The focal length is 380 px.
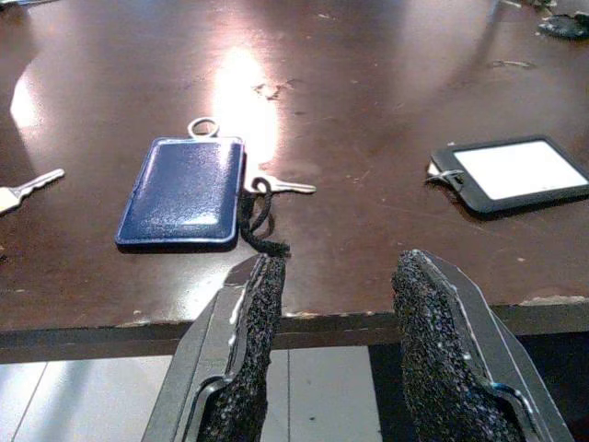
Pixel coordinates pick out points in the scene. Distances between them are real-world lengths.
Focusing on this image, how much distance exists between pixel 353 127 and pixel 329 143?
32 millimetres

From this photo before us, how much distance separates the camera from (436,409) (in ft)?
0.24

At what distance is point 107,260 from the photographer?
0.21m

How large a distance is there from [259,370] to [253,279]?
0.02 m

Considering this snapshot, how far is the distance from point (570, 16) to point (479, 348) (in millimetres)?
602

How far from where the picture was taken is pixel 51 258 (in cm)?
21.0

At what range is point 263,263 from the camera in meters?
0.10

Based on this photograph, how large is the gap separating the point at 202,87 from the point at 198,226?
0.18 metres

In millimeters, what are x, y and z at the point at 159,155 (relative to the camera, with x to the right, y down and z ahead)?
(-98, -46, 265)

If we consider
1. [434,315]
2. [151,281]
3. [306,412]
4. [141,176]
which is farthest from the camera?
[306,412]

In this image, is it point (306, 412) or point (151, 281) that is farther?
point (306, 412)

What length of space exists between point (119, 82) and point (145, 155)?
0.13 meters

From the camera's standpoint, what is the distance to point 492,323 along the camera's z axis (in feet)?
0.24

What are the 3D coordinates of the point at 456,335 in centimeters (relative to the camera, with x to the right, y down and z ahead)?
(3.0, 2.2, 7.2)

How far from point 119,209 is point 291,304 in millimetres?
129

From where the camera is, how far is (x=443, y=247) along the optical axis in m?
0.23

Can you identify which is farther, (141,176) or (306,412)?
(306,412)

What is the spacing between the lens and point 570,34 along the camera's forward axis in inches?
17.52

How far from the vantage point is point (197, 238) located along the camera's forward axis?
21.8 centimetres

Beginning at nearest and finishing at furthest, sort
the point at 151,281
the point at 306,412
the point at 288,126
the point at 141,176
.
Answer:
the point at 151,281
the point at 141,176
the point at 288,126
the point at 306,412

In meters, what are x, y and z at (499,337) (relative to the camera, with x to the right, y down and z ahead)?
(0.037, 0.022, 0.069)

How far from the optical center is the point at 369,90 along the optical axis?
35.7 cm
